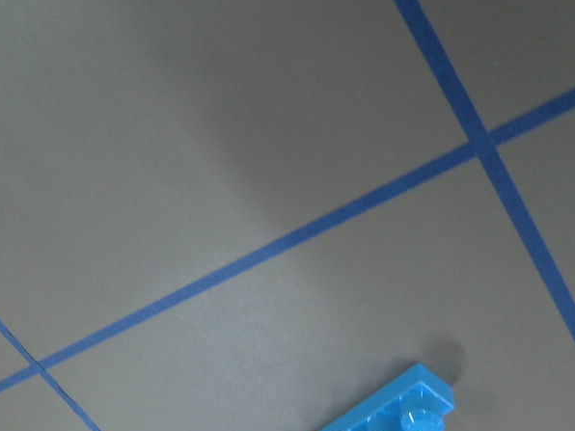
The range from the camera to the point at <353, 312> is 31 cm.
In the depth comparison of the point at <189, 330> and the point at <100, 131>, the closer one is the point at <100, 131>.
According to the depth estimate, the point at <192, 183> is 29 cm from the camera.
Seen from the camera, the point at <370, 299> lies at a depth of 31 cm.
